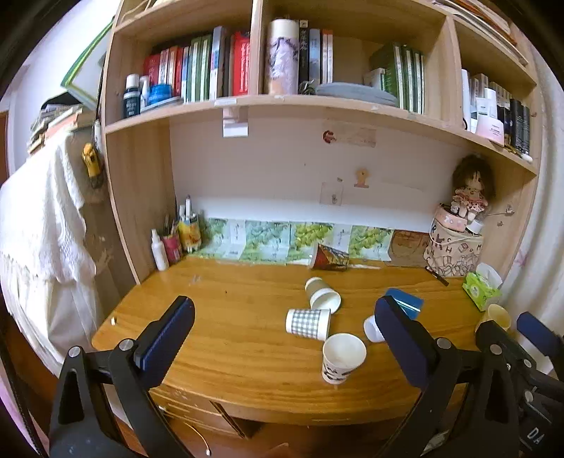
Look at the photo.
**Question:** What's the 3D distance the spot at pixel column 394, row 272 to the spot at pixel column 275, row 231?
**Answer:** roughly 16.8 inches

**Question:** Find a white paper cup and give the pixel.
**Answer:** column 341, row 357

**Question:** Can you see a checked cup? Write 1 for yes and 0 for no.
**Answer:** 1

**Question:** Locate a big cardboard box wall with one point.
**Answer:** I can't see the big cardboard box wall here.

